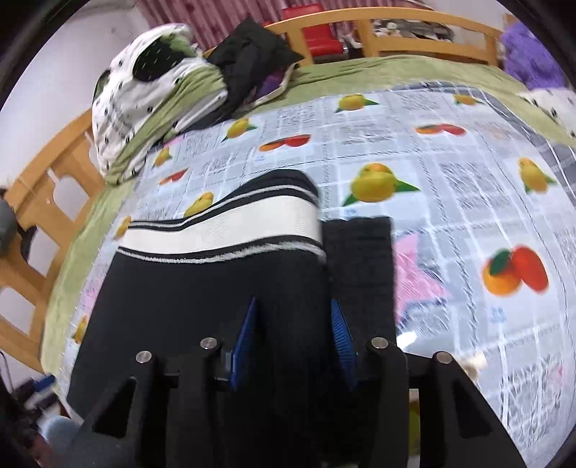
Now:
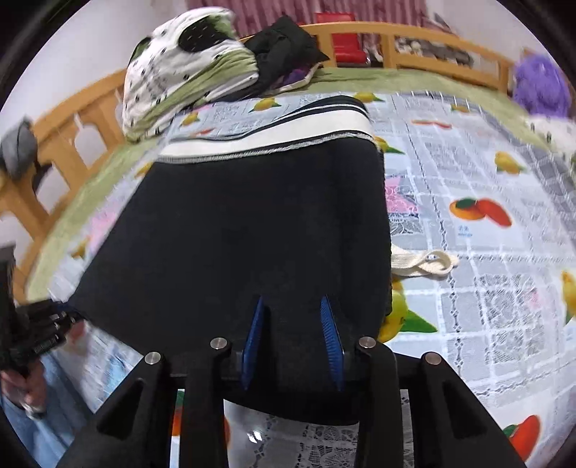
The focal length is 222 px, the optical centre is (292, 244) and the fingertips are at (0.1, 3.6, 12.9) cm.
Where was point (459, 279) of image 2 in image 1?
[486, 382]
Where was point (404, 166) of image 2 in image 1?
[421, 213]
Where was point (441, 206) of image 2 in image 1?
[472, 277]
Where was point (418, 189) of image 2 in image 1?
[442, 253]
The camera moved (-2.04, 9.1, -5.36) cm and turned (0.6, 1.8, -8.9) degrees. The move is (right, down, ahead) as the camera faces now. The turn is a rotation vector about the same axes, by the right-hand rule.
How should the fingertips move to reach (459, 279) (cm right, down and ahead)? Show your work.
Match in image 1: (486, 382)
Lens distortion: too large to triangulate
Depth by eye ≈ 14.3 cm
Right of the camera ≈ 13.7 cm
Down from the camera ≈ 2.8 cm
Offset = (right, down, depth) − fingertips = (13.7, 2.8, 14.3) − (0.1, 3.6, 12.9) = (13.6, -0.8, 1.4) cm
Between the fingers? no
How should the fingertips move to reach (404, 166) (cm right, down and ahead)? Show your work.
Match in image 1: (421, 213)
Lens distortion: too large to triangulate
Depth by eye ≈ 24.9 cm
Right of the camera ≈ 14.5 cm
Down from the camera ≈ -10.1 cm
Offset = (right, down, depth) − fingertips = (14.5, -10.1, 24.9) − (0.1, 3.6, 12.9) = (14.4, -13.7, 12.0) cm
Between the fingers? no
